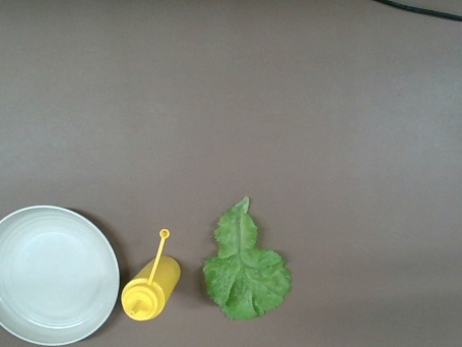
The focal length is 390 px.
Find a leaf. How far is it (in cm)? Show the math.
Location: (247, 276)
Edges: (218, 227), (265, 311)
Apparent span = √((265 - 218)² + (311 - 227)²) = 96 px
Real span ≈ 13.7 cm
Depth = focal length × real span / apparent span = 390 × 13.7 / 96 = 55.7 cm
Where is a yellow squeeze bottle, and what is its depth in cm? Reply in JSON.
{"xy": [145, 295], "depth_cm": 40.9}
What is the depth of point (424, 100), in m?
0.53
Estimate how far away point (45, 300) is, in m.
0.56
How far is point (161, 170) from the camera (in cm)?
54.5
